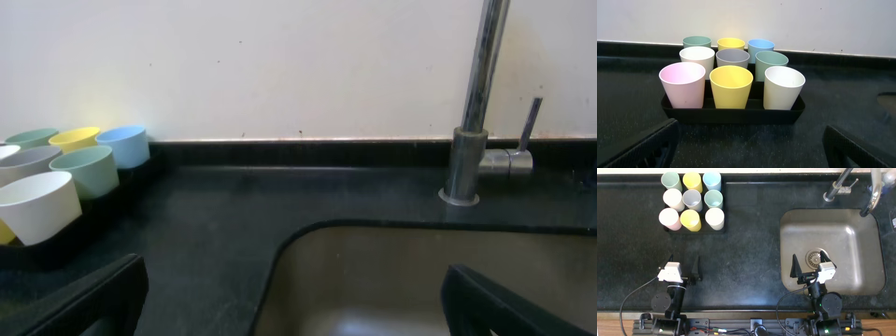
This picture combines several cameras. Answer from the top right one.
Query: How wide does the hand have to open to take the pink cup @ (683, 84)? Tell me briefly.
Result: 64 mm or so.
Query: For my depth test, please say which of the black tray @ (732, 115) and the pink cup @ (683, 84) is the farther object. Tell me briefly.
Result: Probably the black tray.
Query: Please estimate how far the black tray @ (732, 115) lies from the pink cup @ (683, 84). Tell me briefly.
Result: About 97 mm apart.
